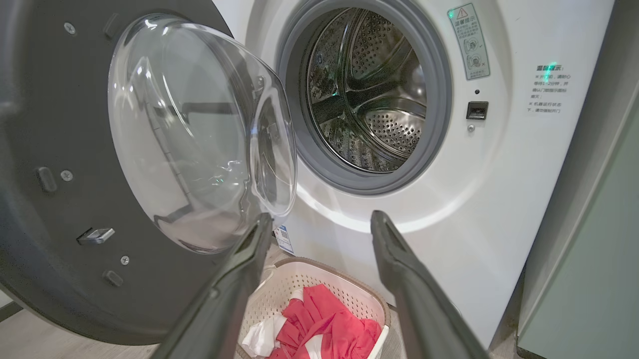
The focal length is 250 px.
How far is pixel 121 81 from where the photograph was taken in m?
0.174

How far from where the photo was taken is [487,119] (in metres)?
0.296

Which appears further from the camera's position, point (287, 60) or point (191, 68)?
point (287, 60)

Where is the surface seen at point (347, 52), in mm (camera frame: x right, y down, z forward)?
(88, -379, 707)

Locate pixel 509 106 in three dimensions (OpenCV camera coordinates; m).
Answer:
(0.214, -0.085, 0.265)

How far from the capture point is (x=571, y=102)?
0.229 metres

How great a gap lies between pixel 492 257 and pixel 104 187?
46.5 centimetres

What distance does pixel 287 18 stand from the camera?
1.313 feet

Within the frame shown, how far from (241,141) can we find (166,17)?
0.426 ft

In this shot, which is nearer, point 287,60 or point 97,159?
point 97,159

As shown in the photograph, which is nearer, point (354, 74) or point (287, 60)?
point (287, 60)

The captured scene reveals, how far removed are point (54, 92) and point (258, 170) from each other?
168 millimetres

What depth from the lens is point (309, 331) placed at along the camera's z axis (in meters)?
0.488

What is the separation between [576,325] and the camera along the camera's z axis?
330 millimetres

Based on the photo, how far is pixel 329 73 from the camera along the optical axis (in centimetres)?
70.4

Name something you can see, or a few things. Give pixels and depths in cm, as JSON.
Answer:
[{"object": "drum", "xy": [369, 99], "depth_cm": 75.7}]

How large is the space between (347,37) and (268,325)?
0.746 m

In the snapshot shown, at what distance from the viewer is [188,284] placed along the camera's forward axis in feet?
0.771
